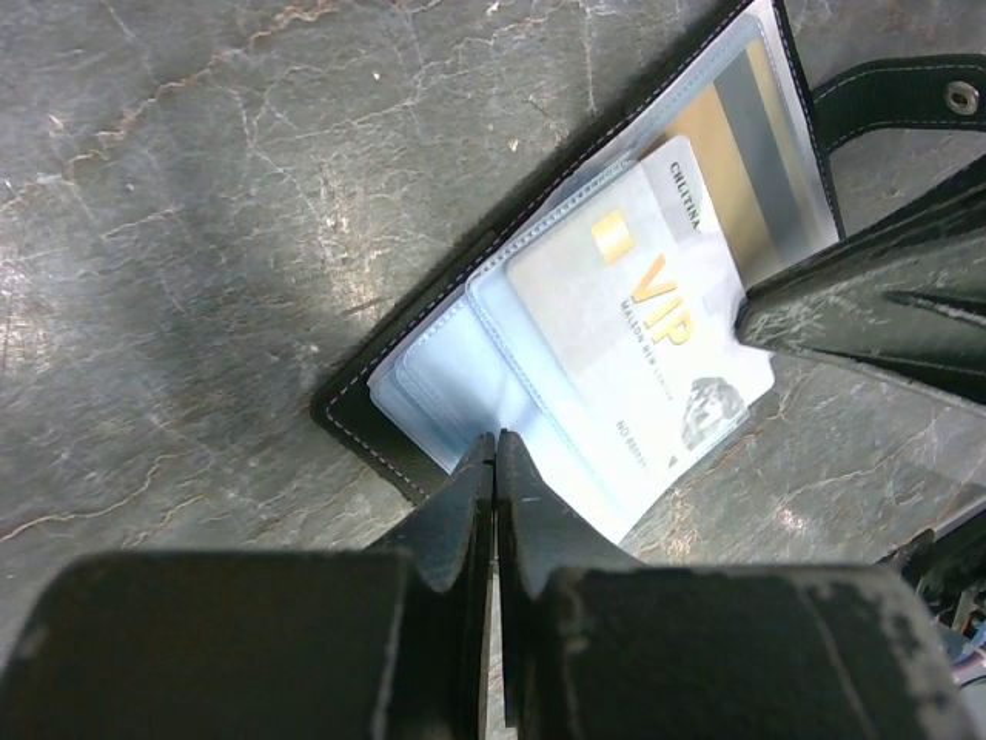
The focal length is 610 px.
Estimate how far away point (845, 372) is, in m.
0.23
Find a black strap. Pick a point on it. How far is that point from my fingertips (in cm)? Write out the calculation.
Where the fingertips would meet: at (493, 451), depth ≈ 14.9 cm
Black strap: at (915, 91), depth ≈ 15.6 cm
Ahead = object depth − fingertip depth = 15.6 − 14.9 = 0.7 cm
Right of the fingertips ≈ 11.0 cm
Down from the fingertips ≈ -9.3 cm
Total distance = √(ahead² + right² + down²) = √(0.7² + 11.0² + (-9.3)²) = 14.4 cm
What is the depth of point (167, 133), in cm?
10.4
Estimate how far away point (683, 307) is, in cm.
16.2
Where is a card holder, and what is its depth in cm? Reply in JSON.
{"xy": [344, 409], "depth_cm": 13.3}
